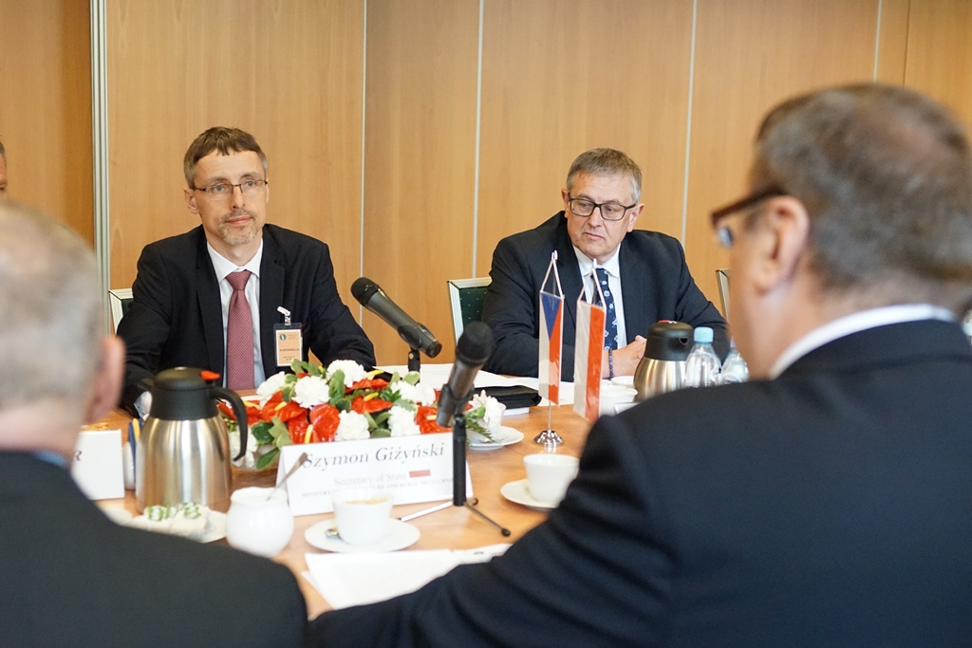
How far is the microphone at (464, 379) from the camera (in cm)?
169.0
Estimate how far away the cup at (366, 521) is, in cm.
156.6
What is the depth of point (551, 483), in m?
1.751
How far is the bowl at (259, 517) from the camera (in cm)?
153.5
